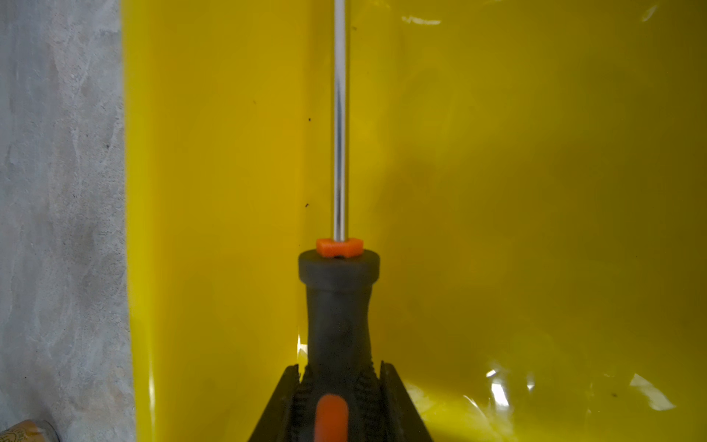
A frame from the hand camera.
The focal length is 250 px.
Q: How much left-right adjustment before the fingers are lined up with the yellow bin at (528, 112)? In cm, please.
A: Right by 6.3 centimetres
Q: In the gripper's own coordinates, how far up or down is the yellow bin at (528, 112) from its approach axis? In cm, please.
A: Up by 8.3 centimetres
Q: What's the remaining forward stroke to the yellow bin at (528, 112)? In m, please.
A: 0.032 metres
